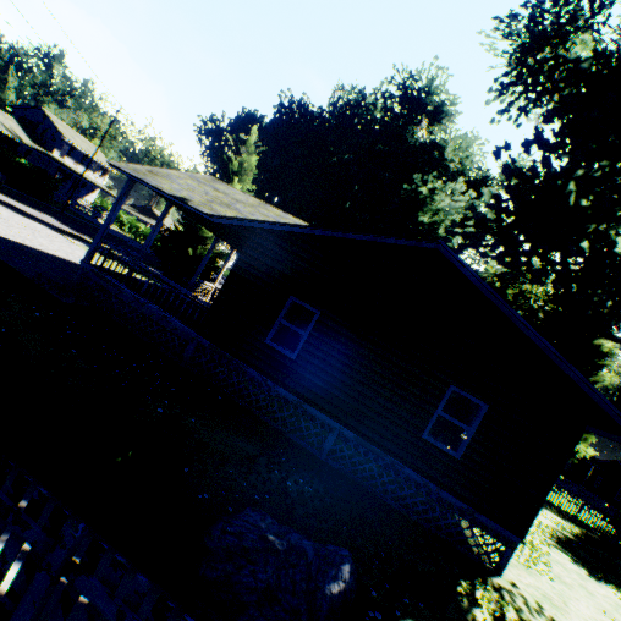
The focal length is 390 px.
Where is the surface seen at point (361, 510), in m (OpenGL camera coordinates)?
(1.11, -4.49, -9.14)

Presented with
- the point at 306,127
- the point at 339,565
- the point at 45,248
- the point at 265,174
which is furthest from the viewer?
the point at 265,174

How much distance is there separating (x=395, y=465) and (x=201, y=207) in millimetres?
9410

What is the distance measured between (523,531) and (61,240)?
2482 cm

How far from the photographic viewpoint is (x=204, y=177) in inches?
671

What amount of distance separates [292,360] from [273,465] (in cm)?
330

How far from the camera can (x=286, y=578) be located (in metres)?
5.49

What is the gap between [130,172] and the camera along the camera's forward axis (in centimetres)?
1228

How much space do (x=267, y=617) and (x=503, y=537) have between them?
7775 millimetres

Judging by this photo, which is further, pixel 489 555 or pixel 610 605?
pixel 610 605

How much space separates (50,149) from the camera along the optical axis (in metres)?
50.2

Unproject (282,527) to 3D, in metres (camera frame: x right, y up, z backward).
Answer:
(-0.46, -3.37, -6.24)

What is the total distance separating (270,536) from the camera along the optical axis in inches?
231

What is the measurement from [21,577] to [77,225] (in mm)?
38308

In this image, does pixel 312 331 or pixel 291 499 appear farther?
pixel 312 331

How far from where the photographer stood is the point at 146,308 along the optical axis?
1246 centimetres

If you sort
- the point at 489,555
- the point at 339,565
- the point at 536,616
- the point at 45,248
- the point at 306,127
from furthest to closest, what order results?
the point at 306,127 → the point at 45,248 → the point at 489,555 → the point at 536,616 → the point at 339,565

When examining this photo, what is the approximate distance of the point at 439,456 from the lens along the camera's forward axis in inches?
417

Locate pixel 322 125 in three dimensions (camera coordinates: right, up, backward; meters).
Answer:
(1.28, 23.27, -48.13)

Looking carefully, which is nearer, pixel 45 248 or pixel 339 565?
pixel 339 565

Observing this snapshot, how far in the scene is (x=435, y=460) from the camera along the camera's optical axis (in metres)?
10.6

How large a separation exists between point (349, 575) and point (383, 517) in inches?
143

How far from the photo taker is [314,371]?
11.3 metres
